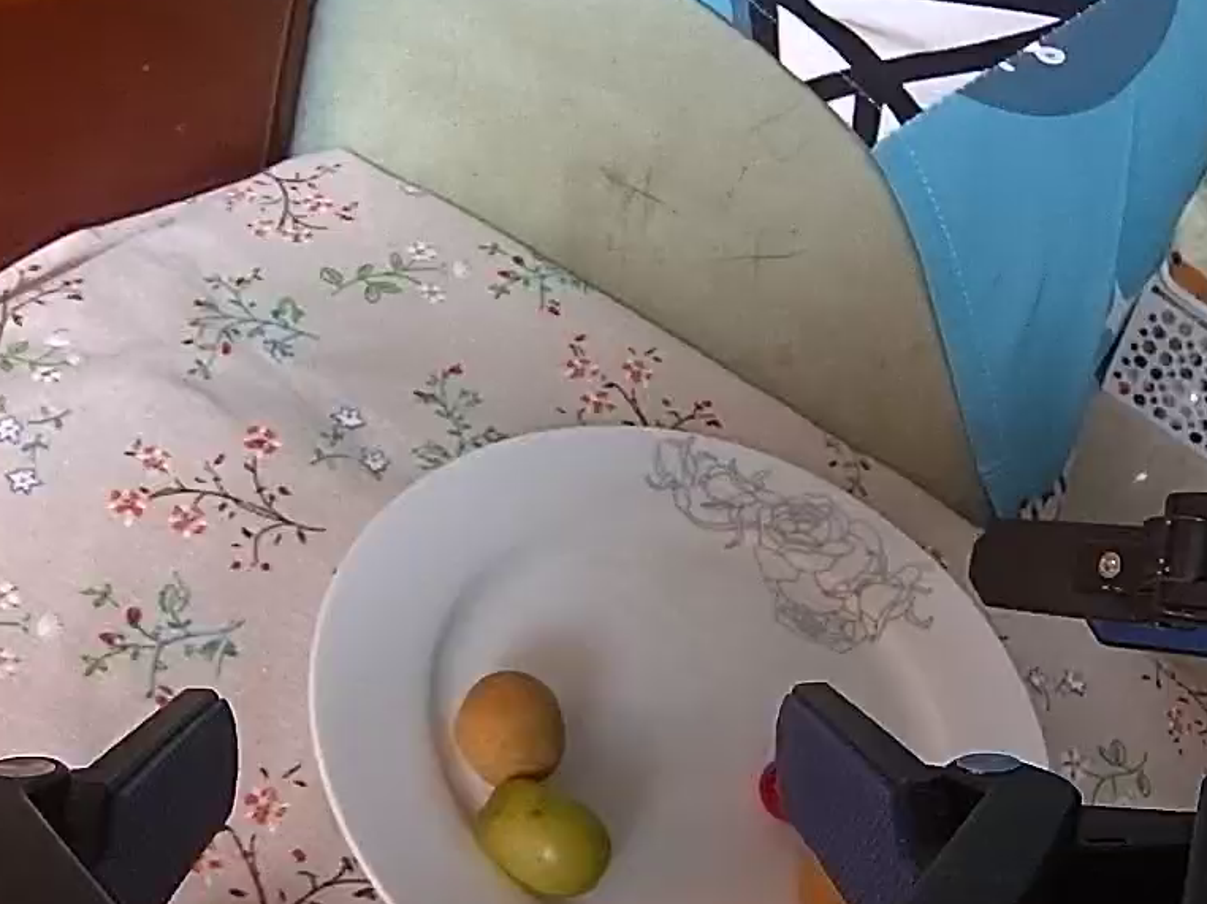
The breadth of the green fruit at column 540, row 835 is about 3.0 cm.
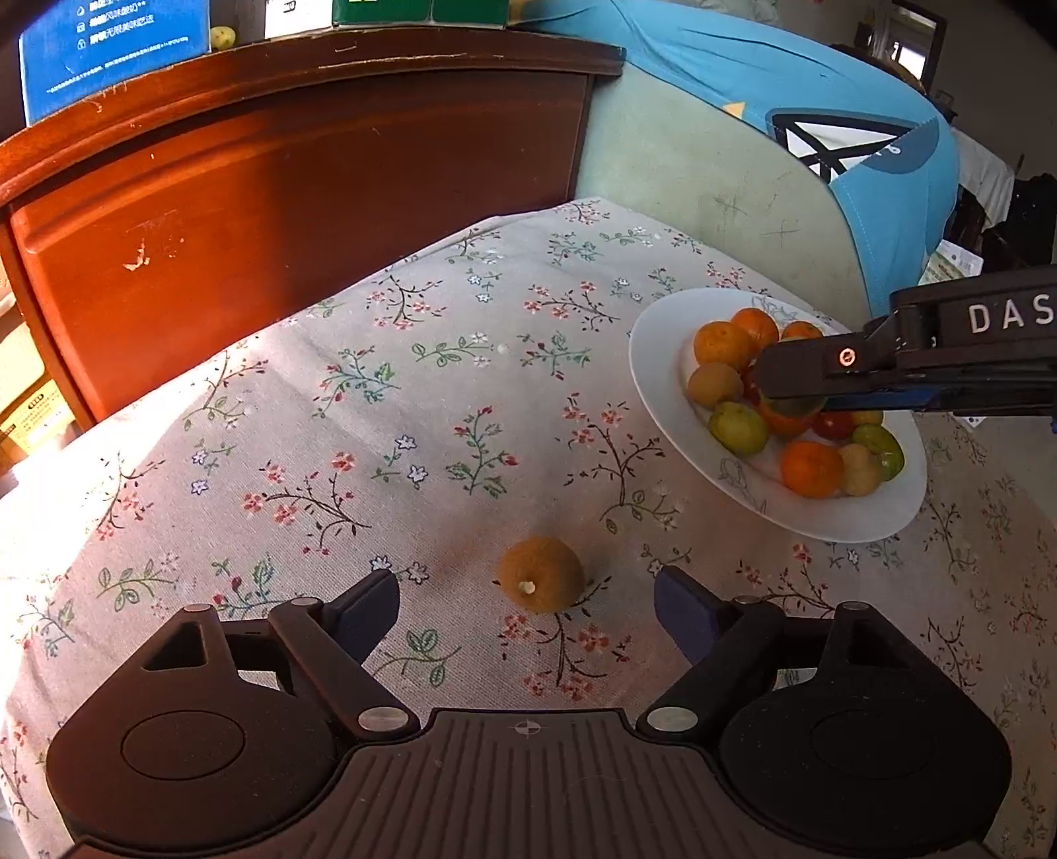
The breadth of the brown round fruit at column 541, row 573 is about 2.9 cm.
